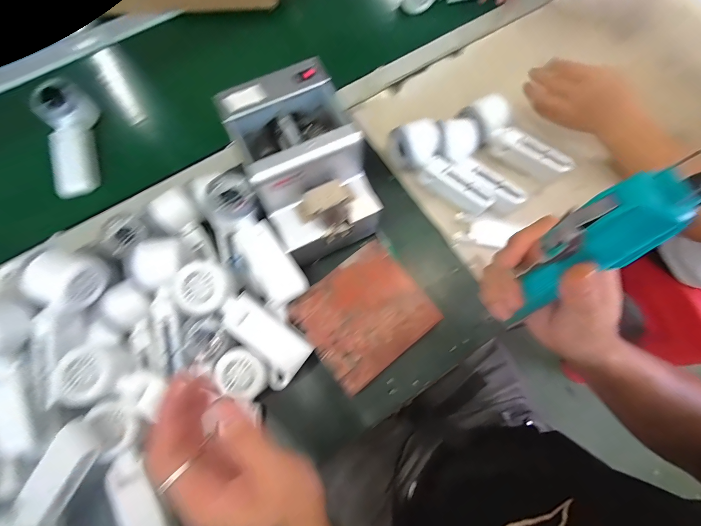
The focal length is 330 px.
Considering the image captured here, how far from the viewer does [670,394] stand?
0.291 metres

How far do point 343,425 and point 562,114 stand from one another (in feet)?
1.693

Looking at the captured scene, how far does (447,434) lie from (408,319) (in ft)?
0.726

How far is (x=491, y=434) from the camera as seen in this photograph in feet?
1.564

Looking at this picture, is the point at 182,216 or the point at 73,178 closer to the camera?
the point at 182,216

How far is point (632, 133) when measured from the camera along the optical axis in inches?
16.84

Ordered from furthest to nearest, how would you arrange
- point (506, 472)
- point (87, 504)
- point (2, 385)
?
point (506, 472) → point (87, 504) → point (2, 385)

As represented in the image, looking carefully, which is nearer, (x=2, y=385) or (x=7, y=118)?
(x=2, y=385)

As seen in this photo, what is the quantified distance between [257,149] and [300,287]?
19.3cm

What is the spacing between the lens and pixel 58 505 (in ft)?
1.026

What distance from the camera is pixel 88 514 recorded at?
383mm

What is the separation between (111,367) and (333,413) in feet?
0.865

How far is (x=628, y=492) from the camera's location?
411 millimetres

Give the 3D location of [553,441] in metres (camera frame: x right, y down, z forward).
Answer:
(0.285, 0.250, 0.462)

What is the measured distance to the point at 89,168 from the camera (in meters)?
0.494

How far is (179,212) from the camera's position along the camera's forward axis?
42.7 centimetres

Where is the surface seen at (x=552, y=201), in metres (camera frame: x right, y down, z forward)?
(0.287, -0.088, 0.469)

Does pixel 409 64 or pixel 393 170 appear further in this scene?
pixel 409 64

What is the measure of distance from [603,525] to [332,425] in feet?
1.141

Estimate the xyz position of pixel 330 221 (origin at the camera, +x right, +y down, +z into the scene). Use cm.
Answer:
(-2.4, -4.9, 38.8)

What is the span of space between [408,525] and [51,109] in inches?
30.45

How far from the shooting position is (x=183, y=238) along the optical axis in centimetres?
41.9

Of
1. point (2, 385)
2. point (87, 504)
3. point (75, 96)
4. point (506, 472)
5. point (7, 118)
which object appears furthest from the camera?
point (7, 118)
